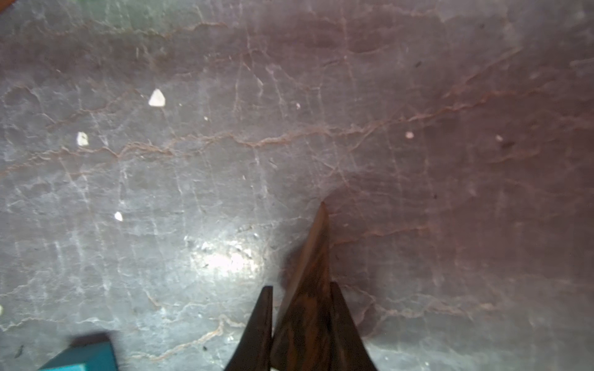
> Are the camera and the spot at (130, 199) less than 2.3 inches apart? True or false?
false
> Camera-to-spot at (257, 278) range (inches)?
4.3
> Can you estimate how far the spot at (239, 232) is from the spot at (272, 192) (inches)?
1.0
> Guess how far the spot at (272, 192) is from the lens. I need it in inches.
4.1
